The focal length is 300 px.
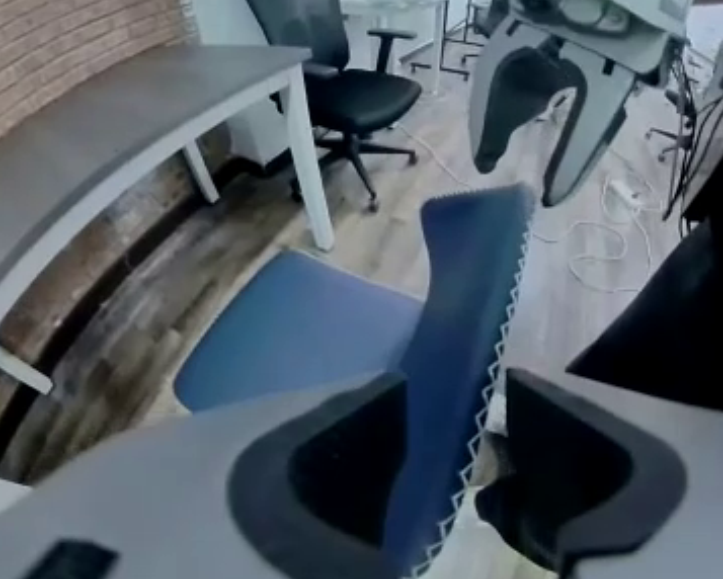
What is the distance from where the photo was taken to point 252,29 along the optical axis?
1006 millimetres

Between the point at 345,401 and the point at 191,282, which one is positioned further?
the point at 191,282

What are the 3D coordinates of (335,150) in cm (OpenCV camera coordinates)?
(-15.3, -66.5, 141.8)

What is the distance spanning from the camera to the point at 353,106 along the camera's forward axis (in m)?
1.01

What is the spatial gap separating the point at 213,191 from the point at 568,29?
159.5 centimetres

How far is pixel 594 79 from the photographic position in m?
0.11

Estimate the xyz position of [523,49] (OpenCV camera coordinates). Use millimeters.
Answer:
(91, -146, 130)

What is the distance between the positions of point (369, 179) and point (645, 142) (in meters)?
2.14

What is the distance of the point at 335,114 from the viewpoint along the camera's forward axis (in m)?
1.00

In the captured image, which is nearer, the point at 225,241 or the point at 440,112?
the point at 225,241

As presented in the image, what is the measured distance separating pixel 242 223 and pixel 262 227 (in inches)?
4.38

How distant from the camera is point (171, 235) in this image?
138.7cm

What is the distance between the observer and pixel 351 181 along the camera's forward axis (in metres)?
1.46

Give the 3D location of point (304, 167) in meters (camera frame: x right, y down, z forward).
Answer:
(-0.186, -0.365, 0.905)

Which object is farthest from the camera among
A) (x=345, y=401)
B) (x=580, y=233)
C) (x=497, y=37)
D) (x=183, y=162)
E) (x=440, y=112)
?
(x=440, y=112)

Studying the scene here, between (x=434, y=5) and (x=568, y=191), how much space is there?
79.48 inches

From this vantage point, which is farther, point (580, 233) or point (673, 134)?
point (673, 134)

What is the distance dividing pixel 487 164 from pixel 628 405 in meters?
0.18

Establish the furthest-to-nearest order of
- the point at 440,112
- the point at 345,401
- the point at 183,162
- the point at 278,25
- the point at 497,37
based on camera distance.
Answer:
the point at 440,112 → the point at 183,162 → the point at 278,25 → the point at 497,37 → the point at 345,401

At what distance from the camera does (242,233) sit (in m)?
1.34

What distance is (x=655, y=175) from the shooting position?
125.7 cm

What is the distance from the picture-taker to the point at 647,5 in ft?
0.17

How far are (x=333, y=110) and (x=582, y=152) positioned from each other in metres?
1.07
